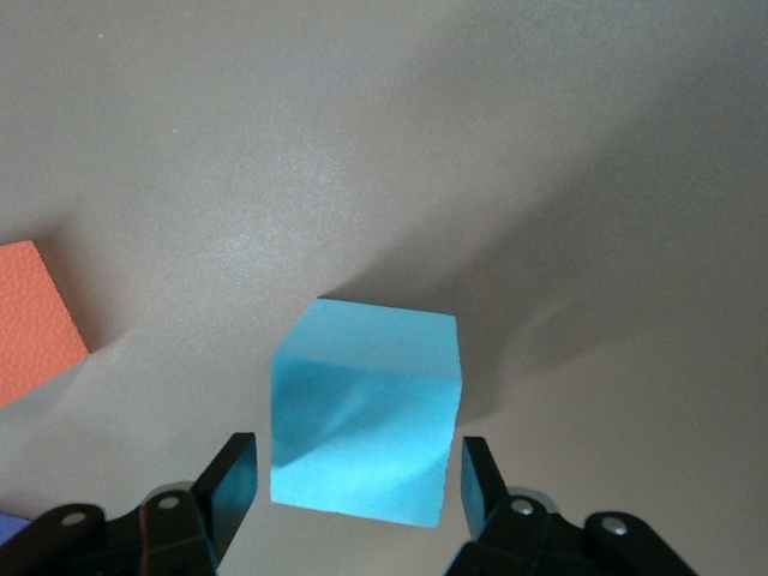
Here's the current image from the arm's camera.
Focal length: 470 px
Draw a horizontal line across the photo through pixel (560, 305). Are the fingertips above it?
no
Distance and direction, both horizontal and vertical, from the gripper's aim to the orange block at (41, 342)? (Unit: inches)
left 5.6 inches / up 1.5 inches
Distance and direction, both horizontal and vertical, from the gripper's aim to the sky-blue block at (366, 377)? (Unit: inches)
right 0.1 inches / up 1.5 inches
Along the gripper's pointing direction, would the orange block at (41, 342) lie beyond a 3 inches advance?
no
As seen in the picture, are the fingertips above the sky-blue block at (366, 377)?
no
